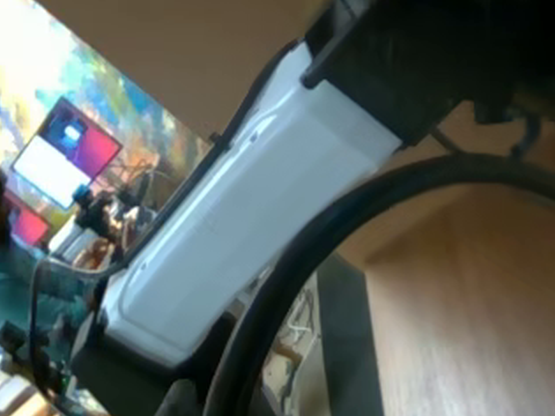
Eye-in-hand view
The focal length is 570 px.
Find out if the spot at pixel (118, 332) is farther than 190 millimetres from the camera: yes
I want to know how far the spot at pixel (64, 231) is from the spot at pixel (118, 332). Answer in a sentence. The distance from the spot at pixel (64, 231) to the spot at pixel (118, 332) is 1957 millimetres.
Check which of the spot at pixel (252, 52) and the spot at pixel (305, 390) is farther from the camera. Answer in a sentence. Of the spot at pixel (252, 52) and the spot at pixel (305, 390), the more distant from the viewpoint is the spot at pixel (305, 390).
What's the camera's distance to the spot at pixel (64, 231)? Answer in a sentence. In this image, the depth of the spot at pixel (64, 231) is roughly 2115 millimetres.
